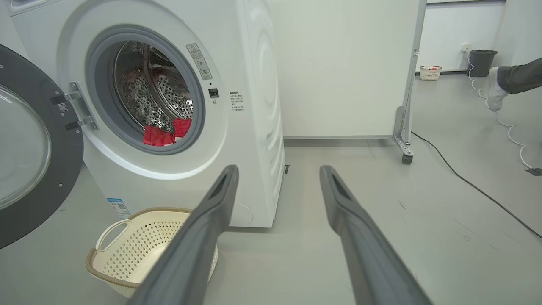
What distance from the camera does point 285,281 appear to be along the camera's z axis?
1.834ft

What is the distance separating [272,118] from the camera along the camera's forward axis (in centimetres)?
73.1

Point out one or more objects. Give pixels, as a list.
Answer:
- open door (29, 148)

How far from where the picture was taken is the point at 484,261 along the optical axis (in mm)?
531

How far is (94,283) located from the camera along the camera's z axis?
1.991ft

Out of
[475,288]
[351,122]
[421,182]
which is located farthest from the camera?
[351,122]

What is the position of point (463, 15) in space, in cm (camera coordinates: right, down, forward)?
(238.7, -183.5, 235.6)

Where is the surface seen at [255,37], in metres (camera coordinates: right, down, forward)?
(-0.031, -0.314, 0.502)

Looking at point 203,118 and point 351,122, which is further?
point 351,122

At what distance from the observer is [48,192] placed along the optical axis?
1.643ft

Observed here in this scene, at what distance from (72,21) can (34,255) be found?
832 mm

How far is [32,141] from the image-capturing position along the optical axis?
464 millimetres

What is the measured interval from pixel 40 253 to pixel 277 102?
1.076m

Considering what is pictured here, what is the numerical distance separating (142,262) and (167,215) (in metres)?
0.167

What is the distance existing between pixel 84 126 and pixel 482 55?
12.291 ft

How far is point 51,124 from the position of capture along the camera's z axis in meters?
0.501

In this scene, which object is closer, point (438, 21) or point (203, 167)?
point (203, 167)

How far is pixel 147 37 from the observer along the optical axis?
461 millimetres
